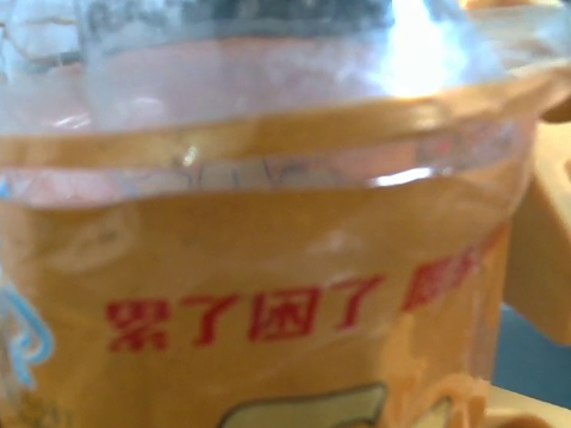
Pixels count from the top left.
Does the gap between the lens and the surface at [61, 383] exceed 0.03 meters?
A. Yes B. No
A. Yes
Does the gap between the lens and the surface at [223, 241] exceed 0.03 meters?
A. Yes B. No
A. Yes
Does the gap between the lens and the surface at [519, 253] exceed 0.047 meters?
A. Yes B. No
A. Yes
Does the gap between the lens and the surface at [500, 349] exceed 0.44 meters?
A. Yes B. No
A. Yes
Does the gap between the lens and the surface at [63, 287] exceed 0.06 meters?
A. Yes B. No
B. No
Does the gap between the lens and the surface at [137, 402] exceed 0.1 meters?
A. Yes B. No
B. No
